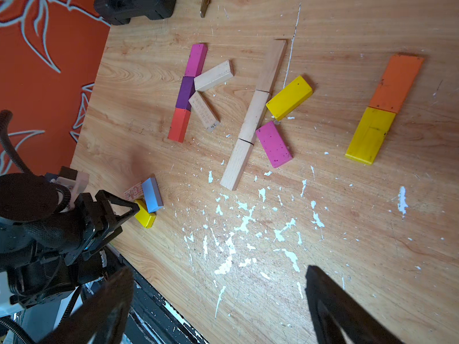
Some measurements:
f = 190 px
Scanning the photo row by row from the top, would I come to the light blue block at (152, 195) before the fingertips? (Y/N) Y
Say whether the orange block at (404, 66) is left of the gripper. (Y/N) N
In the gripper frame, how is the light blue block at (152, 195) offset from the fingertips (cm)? 13.9 centimetres to the left / 13.1 centimetres down / 26.0 centimetres forward
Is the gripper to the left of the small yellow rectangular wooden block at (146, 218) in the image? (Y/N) N
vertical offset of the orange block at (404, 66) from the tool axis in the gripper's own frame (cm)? 8.6 centimetres up
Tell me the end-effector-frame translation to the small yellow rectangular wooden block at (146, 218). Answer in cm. 15.1 centimetres to the left / 17.0 centimetres down / 24.2 centimetres forward
